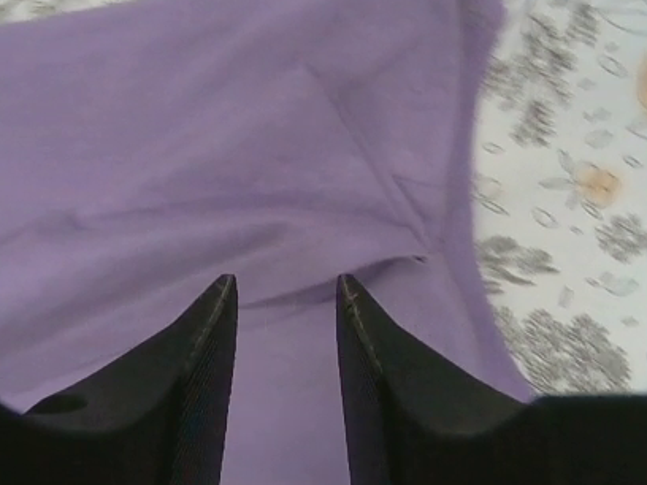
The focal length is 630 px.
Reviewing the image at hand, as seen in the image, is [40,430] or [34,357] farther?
[34,357]

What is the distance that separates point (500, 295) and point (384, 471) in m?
0.189

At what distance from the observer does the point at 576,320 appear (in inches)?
9.74

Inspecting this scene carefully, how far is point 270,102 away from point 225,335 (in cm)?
13.8

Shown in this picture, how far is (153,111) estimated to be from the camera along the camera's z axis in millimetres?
249

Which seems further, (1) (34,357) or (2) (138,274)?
(1) (34,357)

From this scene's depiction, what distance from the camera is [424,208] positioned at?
0.772 feet

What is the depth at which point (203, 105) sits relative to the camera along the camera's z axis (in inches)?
9.73

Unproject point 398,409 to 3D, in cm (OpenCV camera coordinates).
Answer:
(0.9, 1.9, 7.3)

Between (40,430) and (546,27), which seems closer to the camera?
(40,430)

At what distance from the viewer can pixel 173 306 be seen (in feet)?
0.793

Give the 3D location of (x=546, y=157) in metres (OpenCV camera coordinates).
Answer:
(0.085, -0.033, 0.242)

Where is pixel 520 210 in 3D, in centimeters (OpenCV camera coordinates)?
(7.6, -1.3, 24.4)

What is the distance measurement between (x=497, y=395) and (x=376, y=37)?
18.5 centimetres

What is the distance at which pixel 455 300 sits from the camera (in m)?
0.235

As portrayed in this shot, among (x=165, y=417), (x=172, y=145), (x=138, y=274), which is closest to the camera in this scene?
(x=165, y=417)

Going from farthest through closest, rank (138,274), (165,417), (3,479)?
(138,274) > (165,417) > (3,479)

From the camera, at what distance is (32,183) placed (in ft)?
0.838

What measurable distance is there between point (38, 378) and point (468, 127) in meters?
0.203

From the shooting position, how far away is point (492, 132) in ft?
0.794

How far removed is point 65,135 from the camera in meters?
0.252

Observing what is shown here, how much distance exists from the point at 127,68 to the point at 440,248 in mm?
144

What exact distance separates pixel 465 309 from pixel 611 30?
0.119m
